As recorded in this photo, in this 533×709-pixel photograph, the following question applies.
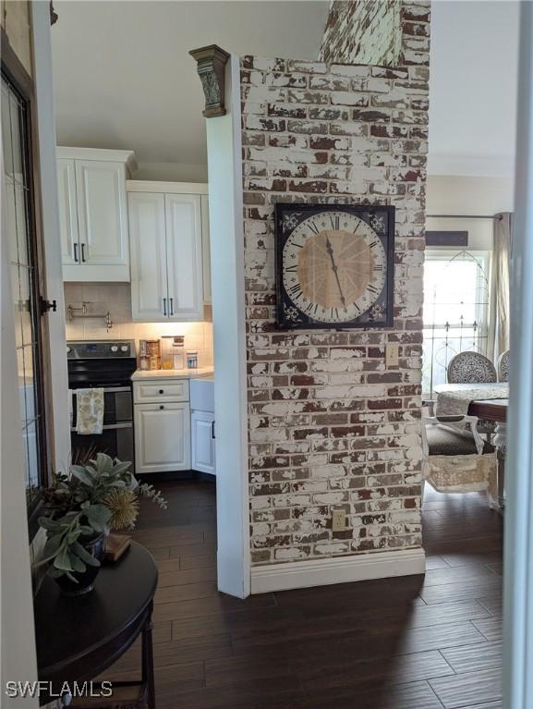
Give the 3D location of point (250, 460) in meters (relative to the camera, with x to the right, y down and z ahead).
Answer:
(-0.08, 0.57, 2.41)

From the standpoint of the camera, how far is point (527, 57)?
1.62 feet

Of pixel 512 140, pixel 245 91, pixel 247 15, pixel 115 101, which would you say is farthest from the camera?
pixel 512 140

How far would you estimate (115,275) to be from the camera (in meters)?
4.08

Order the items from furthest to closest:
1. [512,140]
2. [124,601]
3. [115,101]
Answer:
[512,140], [115,101], [124,601]

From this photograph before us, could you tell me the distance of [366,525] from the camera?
2.56 metres

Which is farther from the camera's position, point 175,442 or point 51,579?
point 175,442

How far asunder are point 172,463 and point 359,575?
2.09 m

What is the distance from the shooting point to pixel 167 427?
4.05 metres

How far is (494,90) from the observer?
379 centimetres

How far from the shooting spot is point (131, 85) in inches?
144

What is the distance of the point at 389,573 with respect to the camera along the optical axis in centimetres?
259

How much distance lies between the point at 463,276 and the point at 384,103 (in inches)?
146

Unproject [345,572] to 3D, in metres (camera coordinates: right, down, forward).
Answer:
(0.45, 1.22, 2.54)

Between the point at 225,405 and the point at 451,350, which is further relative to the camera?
the point at 451,350

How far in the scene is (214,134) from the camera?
2287 millimetres

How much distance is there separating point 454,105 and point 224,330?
334cm

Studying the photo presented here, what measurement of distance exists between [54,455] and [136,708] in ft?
2.64

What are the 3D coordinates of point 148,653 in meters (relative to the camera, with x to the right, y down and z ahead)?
(-0.36, 0.90, 1.37)

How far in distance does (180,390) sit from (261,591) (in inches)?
79.2

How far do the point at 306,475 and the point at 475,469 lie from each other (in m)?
1.59

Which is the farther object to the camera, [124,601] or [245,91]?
[245,91]

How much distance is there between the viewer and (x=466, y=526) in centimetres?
320
